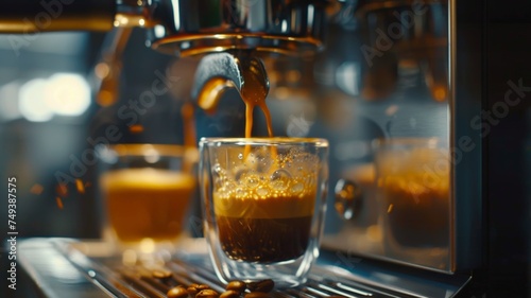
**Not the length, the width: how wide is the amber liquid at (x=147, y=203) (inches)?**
1.9

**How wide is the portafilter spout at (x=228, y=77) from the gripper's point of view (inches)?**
1.4

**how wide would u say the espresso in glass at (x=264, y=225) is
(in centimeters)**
4.4

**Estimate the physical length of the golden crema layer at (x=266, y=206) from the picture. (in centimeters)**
4.7

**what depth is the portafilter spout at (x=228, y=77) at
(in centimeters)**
49.5

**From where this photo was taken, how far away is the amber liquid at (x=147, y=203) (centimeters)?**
73.0

